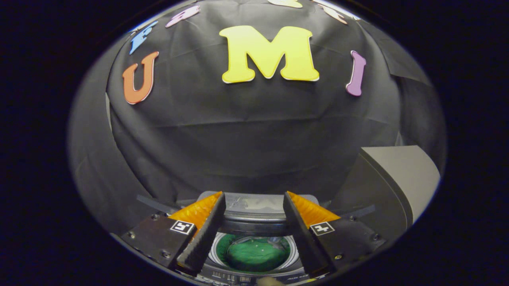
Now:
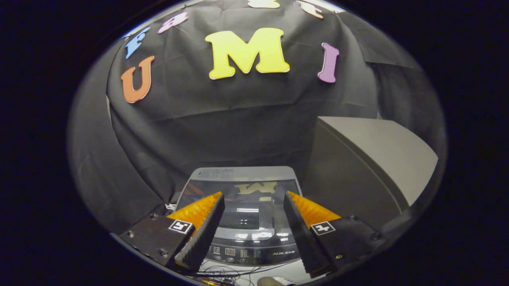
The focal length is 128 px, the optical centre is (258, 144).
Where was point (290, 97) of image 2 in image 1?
[315, 110]
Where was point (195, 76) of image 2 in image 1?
[204, 77]
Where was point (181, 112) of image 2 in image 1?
[187, 119]
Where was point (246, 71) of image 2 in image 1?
[269, 76]
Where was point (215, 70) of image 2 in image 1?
[230, 72]
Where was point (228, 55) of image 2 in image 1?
[247, 55]
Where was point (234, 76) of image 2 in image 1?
[253, 80]
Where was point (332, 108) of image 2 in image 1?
[355, 124]
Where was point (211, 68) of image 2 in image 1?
[225, 69]
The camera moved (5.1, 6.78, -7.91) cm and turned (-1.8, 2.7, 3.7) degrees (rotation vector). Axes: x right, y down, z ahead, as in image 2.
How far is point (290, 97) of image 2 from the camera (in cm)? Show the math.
Same point in image 1: (315, 110)
Lens distortion: too large to triangulate
Depth by eye: about 56.1 cm
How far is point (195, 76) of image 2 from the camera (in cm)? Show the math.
Same point in image 1: (204, 77)
Lens distortion: too large to triangulate
Depth by eye: about 45.5 cm
